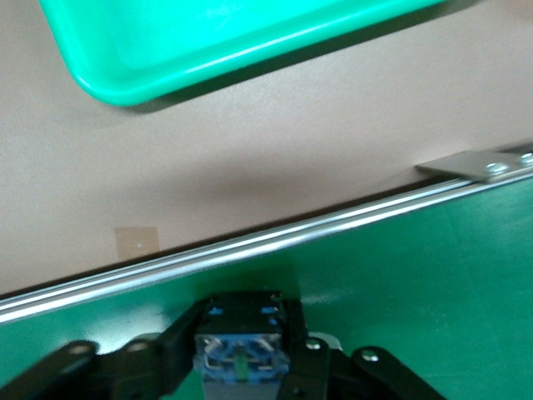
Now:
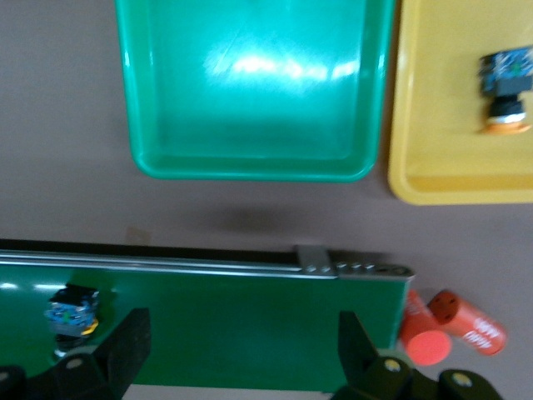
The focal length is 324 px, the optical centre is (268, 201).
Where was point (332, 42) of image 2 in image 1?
out of view
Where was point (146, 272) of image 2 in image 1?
[150, 284]
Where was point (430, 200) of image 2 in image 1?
out of view
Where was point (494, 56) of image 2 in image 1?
out of view
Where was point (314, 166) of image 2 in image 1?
out of view
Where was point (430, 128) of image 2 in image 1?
out of view
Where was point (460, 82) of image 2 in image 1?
out of view
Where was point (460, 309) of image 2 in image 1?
out of view
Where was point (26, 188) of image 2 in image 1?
out of view
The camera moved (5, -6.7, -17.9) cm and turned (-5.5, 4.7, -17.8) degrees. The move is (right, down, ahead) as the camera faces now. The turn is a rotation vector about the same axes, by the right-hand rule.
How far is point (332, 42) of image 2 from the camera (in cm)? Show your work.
Same point in image 1: out of view, so can't triangulate
Depth by eye: about 31.7 cm
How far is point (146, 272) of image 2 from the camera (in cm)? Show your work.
Same point in image 1: (150, 284)
Lens distortion: small
Without the rotation = (150, 284) rotated by (5.5, -4.7, 17.8) degrees = (106, 210)
Parallax in y = 210 - 272 = -62 px
Pixels from centre = 210 - 201 = 9 px
Depth = (focal length * move down - pixels from centre * move ahead) / parallax = (324 * (-6.7) - 9 * (-17.9)) / (-62) = (-2170.8 - (-161.1)) / (-62) = -2009.7 / (-62) = 32.4 cm
